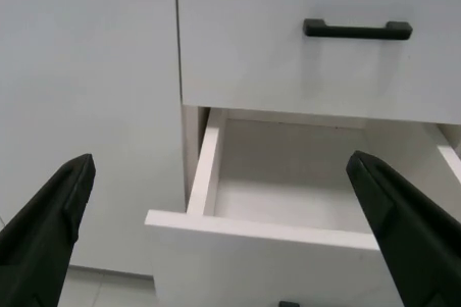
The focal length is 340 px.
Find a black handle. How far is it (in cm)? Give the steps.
Location: (397, 31)
Edge pixels: (303, 27), (411, 31)
Apparent span = √((411 − 303)² + (31 − 27)²) = 108 px
Actual span ≈ 10.5 cm
Depth = focal length × actual span ÷ apparent span = 340 × 10.5 ÷ 108 = 33.1 cm
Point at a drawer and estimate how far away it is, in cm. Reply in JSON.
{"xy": [440, 78], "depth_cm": 37.0}
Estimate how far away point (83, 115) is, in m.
0.467
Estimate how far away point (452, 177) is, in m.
0.402
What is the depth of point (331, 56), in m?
0.370
